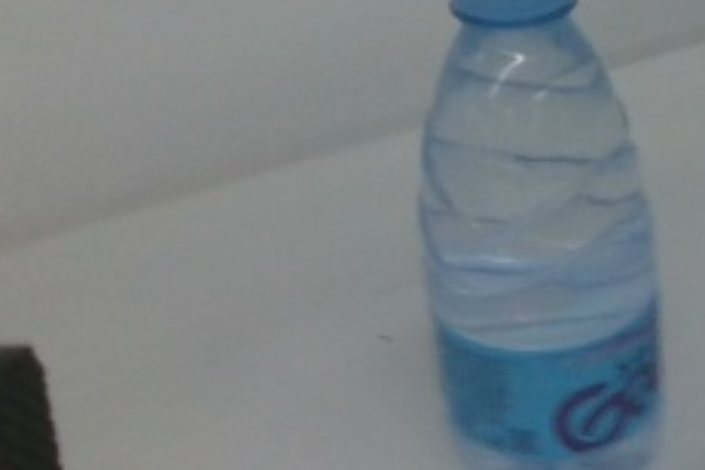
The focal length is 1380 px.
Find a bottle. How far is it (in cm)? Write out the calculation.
Location: (532, 199)
Endpoints: (423, 227), (645, 204)
Apparent size = sqrt((645 - 423)**2 + (227 - 204)**2) = 223 px
Physical size ~ 5.9 cm
Depth = focal length * physical size / apparent size = 1380 * 5.9 / 223 = 36.5 cm
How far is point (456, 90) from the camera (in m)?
0.348
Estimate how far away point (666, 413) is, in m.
0.429
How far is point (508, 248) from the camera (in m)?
0.352
